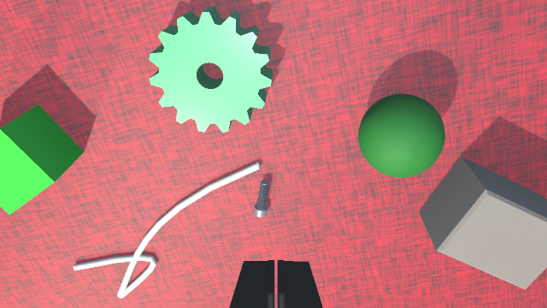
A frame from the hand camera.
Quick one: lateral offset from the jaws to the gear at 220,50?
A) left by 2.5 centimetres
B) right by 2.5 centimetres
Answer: A) left by 2.5 centimetres
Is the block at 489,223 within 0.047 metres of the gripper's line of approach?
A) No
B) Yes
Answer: A) No
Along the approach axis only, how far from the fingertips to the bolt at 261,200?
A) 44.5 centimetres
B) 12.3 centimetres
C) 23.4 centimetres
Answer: B) 12.3 centimetres
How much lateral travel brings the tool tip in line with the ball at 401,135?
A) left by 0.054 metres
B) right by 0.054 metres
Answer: B) right by 0.054 metres
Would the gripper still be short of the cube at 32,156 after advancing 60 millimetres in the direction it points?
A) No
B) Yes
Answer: B) Yes
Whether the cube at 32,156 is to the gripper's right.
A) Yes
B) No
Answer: B) No
